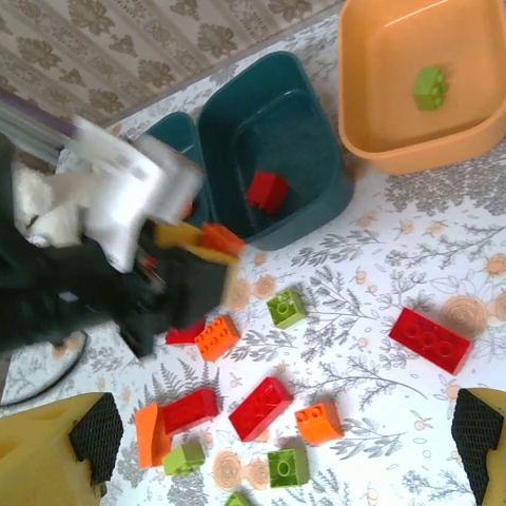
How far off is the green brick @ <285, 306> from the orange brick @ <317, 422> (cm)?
12.6 cm
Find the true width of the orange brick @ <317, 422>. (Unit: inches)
1.5 in
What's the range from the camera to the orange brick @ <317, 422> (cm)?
37.6 cm
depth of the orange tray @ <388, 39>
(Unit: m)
0.503 m
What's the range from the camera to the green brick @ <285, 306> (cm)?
45.0 cm
